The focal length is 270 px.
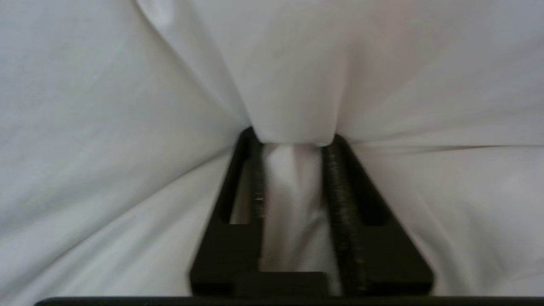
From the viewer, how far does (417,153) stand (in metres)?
0.15
